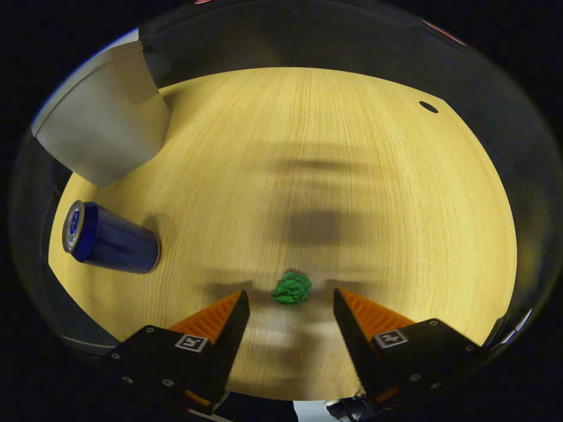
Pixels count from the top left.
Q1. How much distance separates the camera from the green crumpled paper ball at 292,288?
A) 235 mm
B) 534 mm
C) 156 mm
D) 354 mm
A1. C

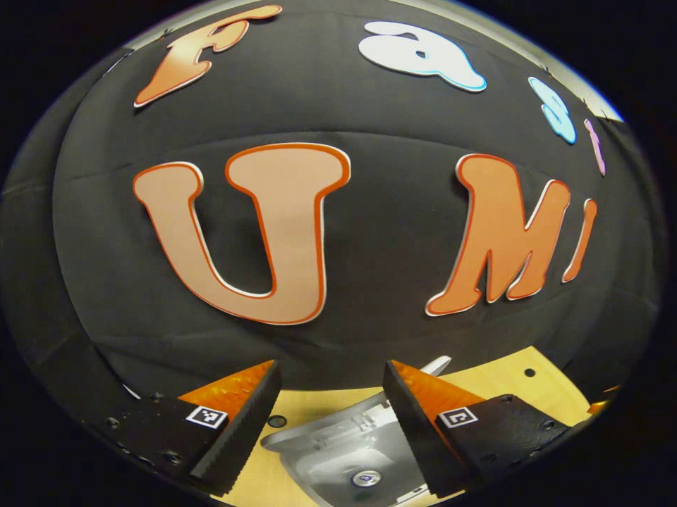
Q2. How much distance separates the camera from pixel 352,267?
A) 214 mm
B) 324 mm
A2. B

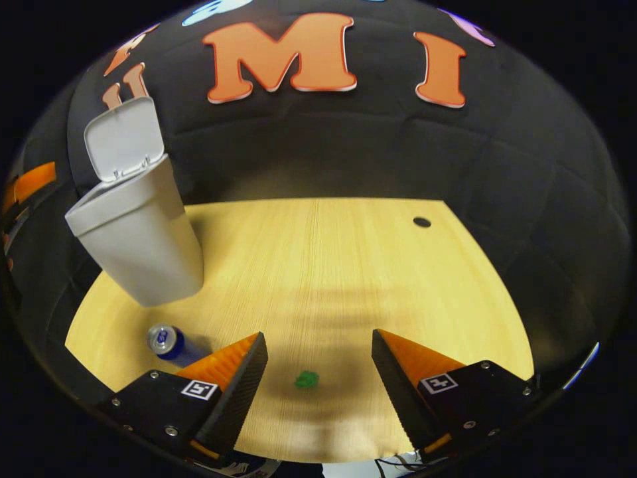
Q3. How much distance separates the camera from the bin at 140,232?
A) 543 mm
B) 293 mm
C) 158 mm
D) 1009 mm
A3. B

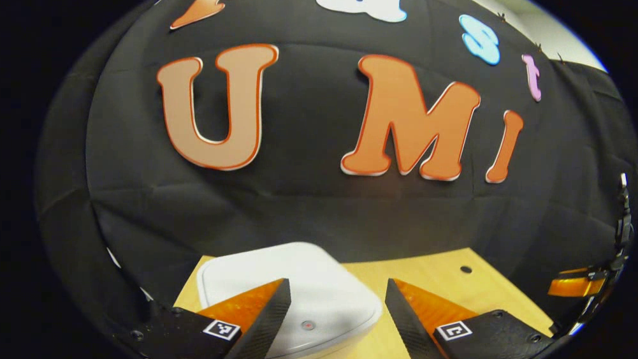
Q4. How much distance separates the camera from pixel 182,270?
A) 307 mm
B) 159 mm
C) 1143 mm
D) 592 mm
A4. D

